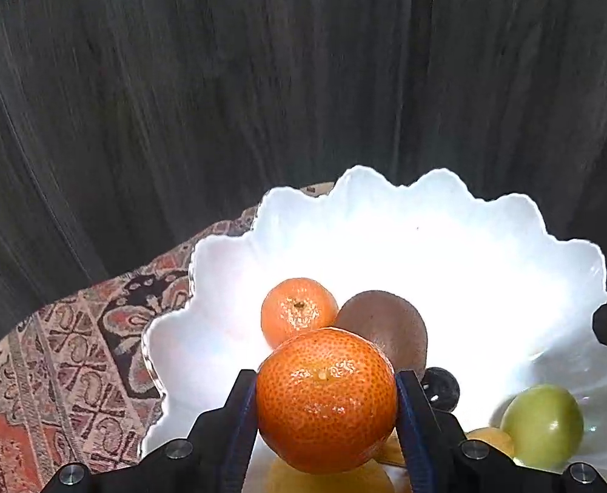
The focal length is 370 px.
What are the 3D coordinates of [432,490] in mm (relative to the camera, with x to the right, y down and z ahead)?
(27, 50, 63)

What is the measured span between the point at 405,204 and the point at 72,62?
29.2cm

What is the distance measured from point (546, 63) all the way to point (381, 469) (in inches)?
14.12

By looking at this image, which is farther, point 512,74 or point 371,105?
point 371,105

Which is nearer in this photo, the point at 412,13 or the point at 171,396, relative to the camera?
the point at 171,396

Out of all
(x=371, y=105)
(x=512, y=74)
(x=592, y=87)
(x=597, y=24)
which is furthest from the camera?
(x=371, y=105)

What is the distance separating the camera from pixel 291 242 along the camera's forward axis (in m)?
0.24

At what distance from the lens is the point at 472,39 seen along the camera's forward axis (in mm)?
328

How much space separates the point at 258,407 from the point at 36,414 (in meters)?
0.22

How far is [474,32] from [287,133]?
9.35 inches

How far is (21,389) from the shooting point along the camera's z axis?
214 mm

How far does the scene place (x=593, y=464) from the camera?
0.420 ft

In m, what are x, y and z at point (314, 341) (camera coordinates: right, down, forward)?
(0.003, 0.028, 0.107)

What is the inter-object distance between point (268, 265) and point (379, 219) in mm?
85

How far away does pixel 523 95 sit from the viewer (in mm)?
307

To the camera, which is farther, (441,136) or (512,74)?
(441,136)

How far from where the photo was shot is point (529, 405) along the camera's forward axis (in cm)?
14.9

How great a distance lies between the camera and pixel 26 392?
0.697ft

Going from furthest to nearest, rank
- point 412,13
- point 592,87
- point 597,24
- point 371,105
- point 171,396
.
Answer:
point 371,105
point 412,13
point 592,87
point 597,24
point 171,396

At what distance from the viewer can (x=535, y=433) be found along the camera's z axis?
0.14 meters

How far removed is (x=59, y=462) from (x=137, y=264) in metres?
0.24

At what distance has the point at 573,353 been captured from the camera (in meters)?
0.18

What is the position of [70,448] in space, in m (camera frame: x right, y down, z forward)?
(-0.157, 0.126, 0.184)
